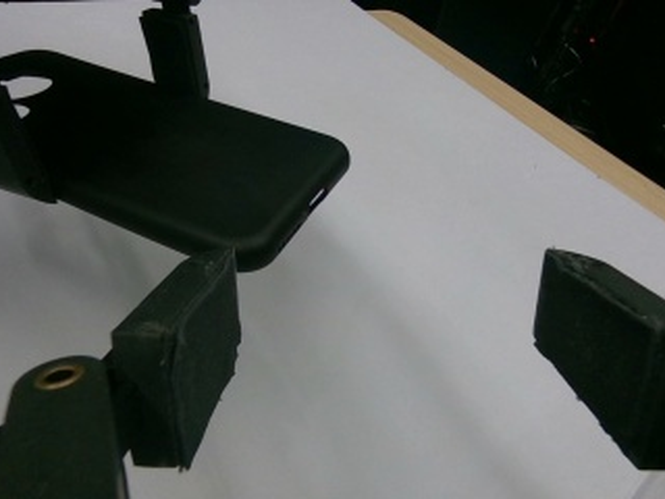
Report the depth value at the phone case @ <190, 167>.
15.3 cm
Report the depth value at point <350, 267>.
26.6 cm
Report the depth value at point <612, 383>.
7.5 cm
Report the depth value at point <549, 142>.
41.1 cm
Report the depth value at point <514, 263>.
29.1 cm
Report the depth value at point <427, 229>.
29.9 cm
